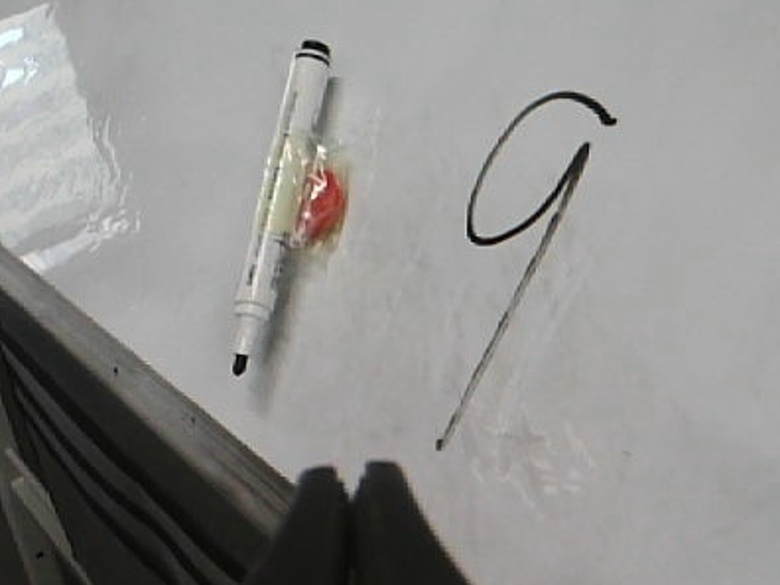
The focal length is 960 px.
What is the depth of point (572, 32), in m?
0.336
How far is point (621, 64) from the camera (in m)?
0.320
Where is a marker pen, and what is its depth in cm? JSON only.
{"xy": [292, 146], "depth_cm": 37.6}
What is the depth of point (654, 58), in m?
0.312
